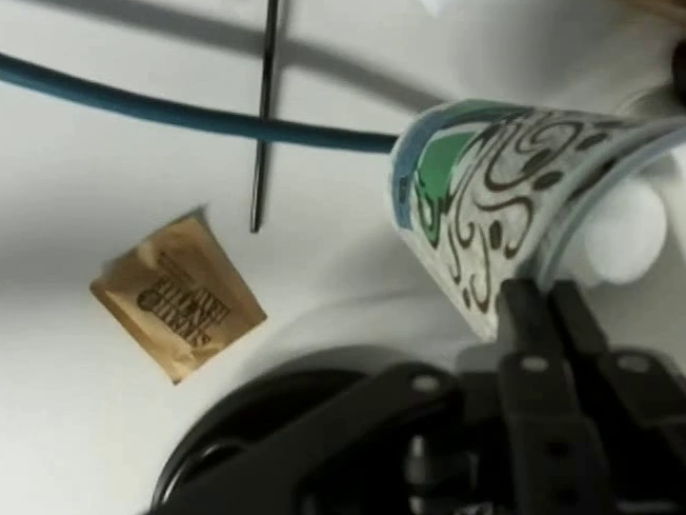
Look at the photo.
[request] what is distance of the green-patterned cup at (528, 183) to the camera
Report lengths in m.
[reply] Around 0.172 m
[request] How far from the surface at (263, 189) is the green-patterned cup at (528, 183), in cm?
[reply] Around 16.7 cm
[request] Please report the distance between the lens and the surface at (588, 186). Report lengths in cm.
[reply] Around 15.4 cm
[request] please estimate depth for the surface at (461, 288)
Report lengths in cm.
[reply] Around 20.1 cm
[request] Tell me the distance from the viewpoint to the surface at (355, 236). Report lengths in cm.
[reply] Around 34.4 cm
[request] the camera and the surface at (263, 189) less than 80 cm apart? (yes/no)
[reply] Yes
